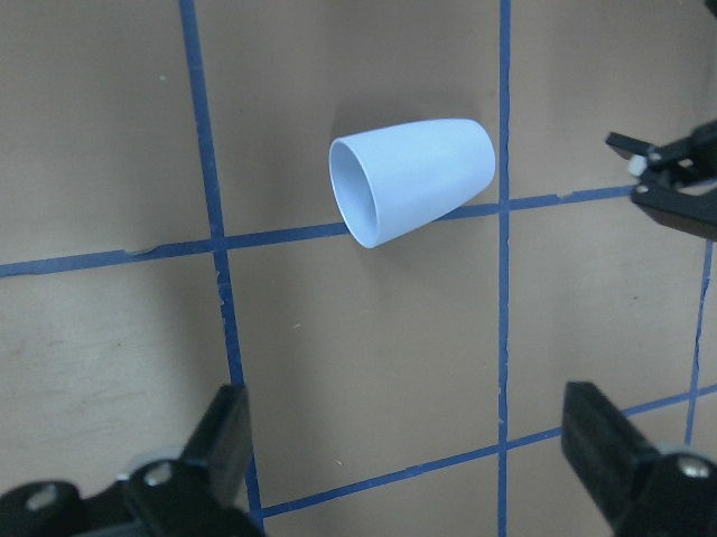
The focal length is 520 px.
From the hand camera's perspective, the cup is offset from the gripper centerline by 5.8 cm up.
